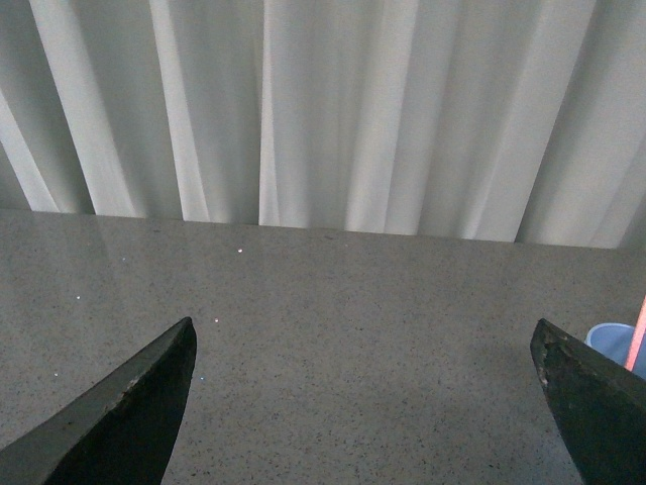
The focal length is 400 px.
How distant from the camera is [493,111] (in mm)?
561

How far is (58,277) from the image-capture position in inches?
21.89

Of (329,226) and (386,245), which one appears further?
(329,226)

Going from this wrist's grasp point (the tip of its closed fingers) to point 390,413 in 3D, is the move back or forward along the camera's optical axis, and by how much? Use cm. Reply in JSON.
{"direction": "forward", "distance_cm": 27.9}

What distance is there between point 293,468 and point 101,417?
0.311 meters

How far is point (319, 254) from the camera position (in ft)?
2.049

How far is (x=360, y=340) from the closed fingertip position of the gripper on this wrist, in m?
0.374

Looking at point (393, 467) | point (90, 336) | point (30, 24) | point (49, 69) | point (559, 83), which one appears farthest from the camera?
point (49, 69)

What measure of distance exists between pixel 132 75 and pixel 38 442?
63.6 centimetres

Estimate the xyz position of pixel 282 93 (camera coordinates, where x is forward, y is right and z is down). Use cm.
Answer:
(54.4, -5.5, -20.9)

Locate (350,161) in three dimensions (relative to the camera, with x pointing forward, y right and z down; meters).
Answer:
(0.622, 0.044, -0.134)

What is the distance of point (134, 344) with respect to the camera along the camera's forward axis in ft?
1.477

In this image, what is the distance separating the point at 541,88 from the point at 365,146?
239mm

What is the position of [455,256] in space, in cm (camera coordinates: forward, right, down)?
(62.5, 20.7, 1.2)

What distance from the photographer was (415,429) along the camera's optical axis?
367 mm

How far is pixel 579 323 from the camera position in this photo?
49.2 cm

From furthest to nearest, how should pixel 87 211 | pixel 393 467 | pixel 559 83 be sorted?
pixel 87 211 → pixel 559 83 → pixel 393 467

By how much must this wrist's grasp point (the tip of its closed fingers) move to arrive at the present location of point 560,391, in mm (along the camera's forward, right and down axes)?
(-14, 43, 10)

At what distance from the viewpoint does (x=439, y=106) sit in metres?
0.551

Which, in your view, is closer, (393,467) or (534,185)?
(393,467)

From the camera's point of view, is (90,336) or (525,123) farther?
(525,123)

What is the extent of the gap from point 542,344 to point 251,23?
56.5 cm

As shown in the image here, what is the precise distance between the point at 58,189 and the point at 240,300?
42.0 cm

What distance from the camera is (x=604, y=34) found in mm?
500

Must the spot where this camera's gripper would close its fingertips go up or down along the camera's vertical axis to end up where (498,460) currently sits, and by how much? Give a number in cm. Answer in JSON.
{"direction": "down", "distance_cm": 16.0}

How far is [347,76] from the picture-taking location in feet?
1.835

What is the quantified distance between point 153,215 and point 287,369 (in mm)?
441
